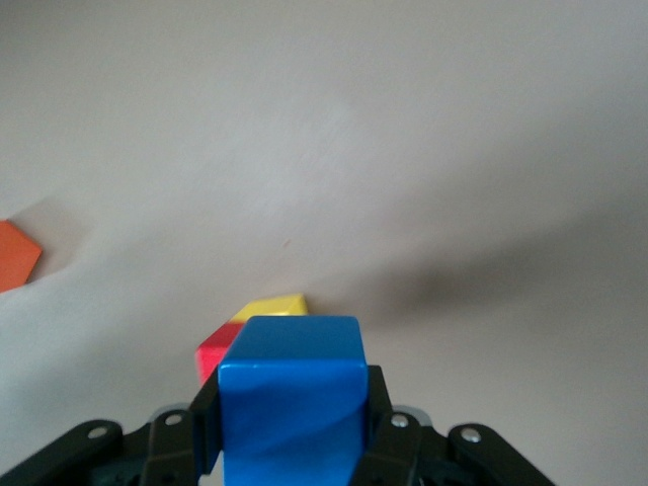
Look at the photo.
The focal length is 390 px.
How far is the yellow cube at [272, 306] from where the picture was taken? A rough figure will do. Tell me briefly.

Approximately 32 centimetres.

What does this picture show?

A black gripper holds a blue block above a plain pale surface, with red and yellow blocks behind it and an orange-red piece off to the left.

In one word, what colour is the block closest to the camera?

Blue

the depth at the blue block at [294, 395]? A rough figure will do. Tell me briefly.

13 centimetres from the camera.

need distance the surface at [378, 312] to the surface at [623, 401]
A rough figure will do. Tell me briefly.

Straight line: 21 centimetres.

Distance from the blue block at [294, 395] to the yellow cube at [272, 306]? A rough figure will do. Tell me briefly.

Around 20 centimetres, point to point.

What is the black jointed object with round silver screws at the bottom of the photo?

It is a gripper.

